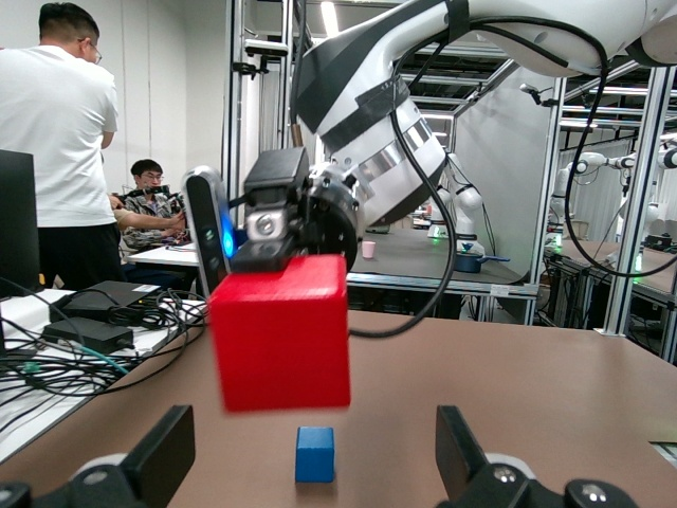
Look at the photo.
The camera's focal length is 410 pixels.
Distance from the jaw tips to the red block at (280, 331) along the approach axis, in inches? 2.5 inches.
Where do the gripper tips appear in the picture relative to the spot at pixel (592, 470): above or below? Above.
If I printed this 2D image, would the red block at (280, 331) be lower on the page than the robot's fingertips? No.
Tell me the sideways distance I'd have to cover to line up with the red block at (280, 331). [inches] 0.9 inches left.
